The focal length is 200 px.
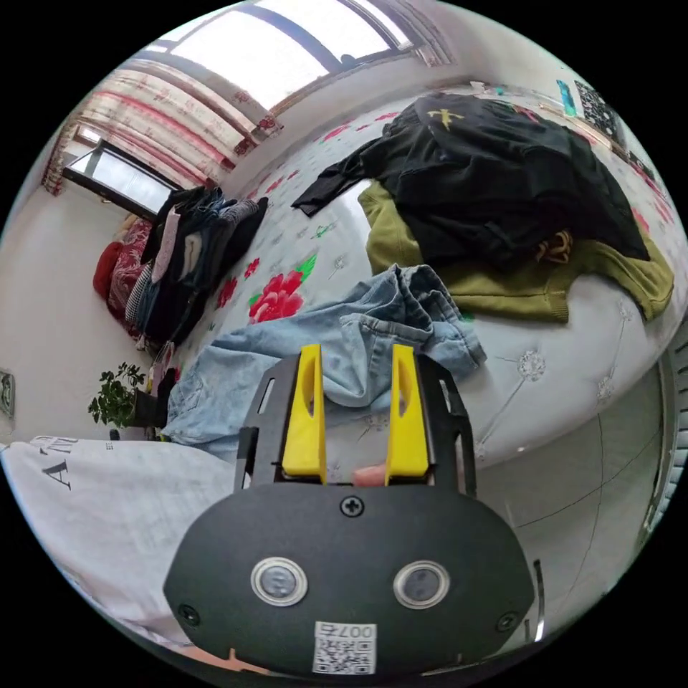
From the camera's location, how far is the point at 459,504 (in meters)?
0.042

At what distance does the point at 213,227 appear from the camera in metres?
0.512

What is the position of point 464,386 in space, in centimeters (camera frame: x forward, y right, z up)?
(18.1, 11.8, -3.4)

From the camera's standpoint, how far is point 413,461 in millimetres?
61

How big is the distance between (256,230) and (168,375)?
802 mm

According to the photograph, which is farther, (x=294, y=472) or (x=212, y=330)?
(x=212, y=330)

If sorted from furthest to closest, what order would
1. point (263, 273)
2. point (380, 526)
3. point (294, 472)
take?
point (263, 273), point (294, 472), point (380, 526)

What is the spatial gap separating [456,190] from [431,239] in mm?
75

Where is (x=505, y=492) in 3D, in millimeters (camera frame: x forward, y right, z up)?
(128, 153, -134)

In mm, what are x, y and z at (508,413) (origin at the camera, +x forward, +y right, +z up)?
(149, 153, -58)

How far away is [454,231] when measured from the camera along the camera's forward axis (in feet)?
0.657

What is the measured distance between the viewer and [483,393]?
0.168 metres

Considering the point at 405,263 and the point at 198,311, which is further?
the point at 198,311

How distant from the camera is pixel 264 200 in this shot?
72.1 cm

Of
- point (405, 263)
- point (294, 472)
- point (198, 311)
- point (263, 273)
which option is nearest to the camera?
point (294, 472)

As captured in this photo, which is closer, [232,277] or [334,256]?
[334,256]

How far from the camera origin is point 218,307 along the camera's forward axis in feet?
2.126

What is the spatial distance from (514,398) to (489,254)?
152 mm

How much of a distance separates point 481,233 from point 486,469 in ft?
0.813

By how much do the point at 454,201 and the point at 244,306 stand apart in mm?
545

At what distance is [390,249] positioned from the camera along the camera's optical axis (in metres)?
0.240

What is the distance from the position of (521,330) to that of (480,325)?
46 mm

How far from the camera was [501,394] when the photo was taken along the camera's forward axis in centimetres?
15.8
